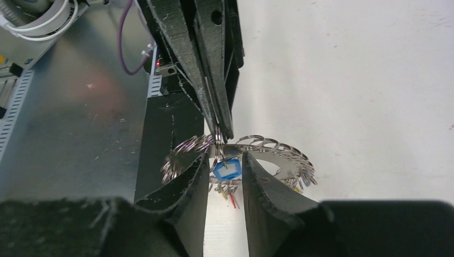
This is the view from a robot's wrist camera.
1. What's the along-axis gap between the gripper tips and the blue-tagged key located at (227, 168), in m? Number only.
0.006
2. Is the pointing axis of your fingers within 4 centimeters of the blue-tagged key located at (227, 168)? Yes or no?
Yes.
